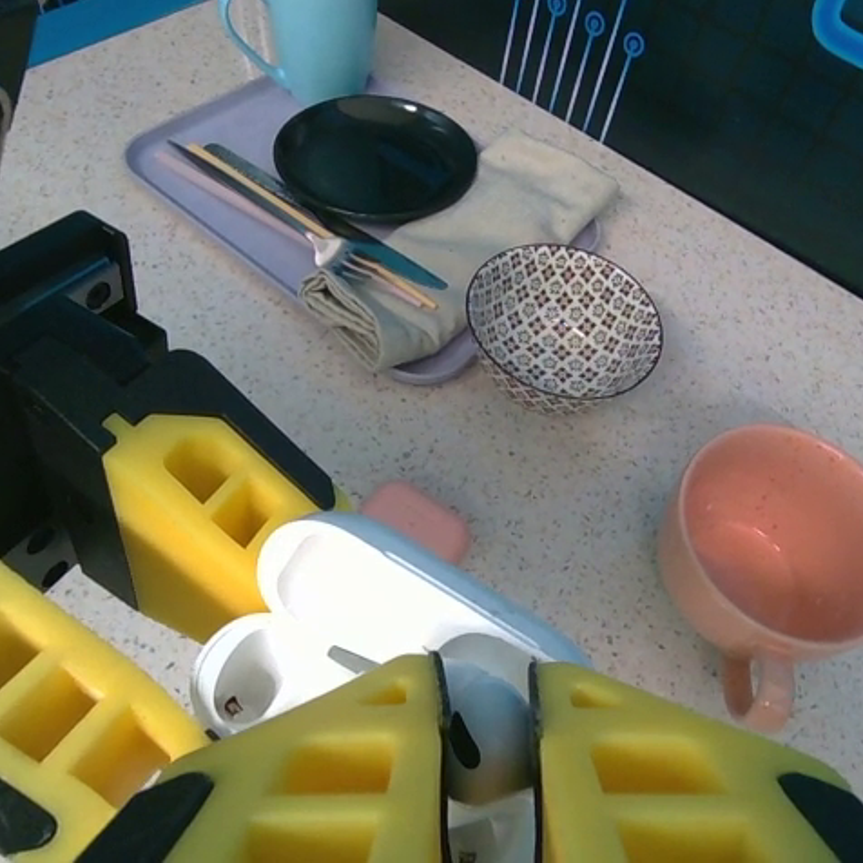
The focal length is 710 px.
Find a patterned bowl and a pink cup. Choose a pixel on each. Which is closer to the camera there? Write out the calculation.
Patterned bowl: pixel (564, 325), depth ≈ 46.7 cm
Pink cup: pixel (789, 546), depth ≈ 40.3 cm
Depths: 40.3 < 46.7
Closer to the camera: pink cup
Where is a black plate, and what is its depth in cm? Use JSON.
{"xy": [378, 156], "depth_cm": 53.1}
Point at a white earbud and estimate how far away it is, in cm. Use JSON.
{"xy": [494, 740], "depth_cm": 8.2}
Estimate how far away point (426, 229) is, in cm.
49.6
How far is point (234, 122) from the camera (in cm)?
55.0
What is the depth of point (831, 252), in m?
0.552
